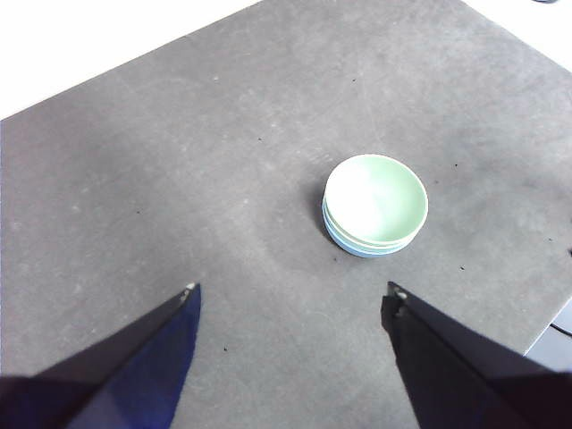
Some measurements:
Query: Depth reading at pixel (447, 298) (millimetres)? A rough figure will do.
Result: 564 mm
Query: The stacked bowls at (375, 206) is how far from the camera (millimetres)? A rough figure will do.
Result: 632 mm
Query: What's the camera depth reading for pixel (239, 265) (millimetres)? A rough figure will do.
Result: 568 mm
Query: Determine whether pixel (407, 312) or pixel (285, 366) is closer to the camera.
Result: pixel (407, 312)
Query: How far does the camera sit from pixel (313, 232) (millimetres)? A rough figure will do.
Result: 601 mm
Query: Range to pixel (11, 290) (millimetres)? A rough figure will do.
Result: 534 mm
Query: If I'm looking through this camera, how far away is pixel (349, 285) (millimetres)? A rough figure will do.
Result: 563 mm
